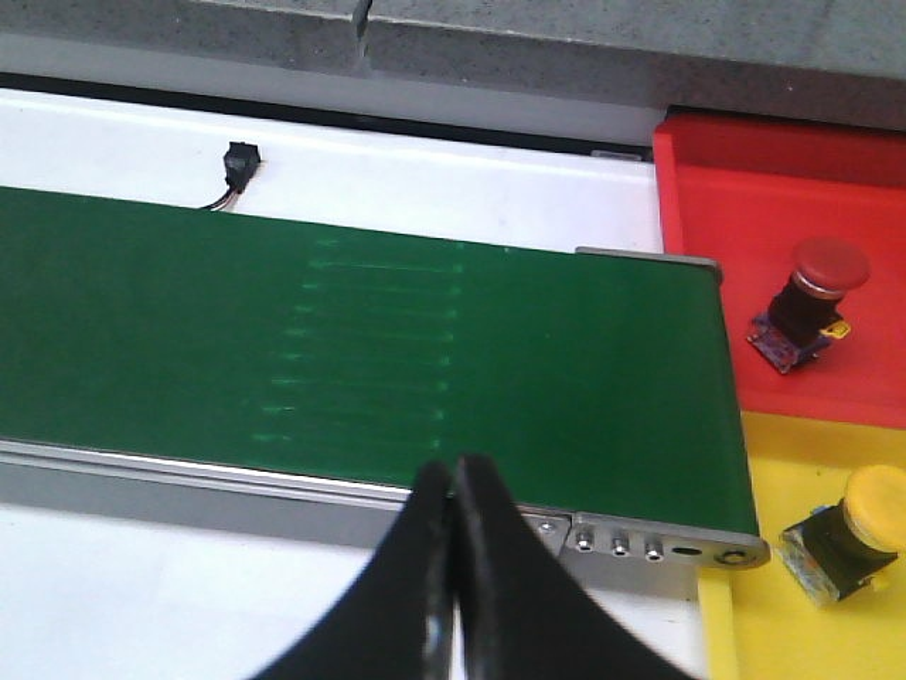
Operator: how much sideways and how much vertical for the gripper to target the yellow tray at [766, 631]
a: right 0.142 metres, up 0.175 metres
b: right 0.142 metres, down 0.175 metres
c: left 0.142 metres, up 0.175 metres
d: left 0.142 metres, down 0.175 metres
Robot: b
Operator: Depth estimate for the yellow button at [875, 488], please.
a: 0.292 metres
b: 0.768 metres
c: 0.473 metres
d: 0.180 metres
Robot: a
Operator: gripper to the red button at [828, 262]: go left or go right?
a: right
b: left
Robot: a
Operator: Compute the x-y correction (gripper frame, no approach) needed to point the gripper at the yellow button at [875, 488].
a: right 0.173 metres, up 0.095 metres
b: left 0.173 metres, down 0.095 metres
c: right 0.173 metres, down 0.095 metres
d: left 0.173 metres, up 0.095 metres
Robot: c
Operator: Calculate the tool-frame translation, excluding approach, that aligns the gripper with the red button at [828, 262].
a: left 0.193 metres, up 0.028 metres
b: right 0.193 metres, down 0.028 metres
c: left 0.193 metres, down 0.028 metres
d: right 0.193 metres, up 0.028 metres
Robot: b
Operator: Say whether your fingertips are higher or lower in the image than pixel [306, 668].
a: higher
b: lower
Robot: a
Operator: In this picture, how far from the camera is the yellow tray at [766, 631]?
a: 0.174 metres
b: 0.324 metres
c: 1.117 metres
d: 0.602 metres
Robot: b
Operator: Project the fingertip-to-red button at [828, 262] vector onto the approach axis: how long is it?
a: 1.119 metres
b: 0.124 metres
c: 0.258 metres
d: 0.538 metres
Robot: c
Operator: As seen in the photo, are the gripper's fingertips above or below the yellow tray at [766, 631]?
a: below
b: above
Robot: b
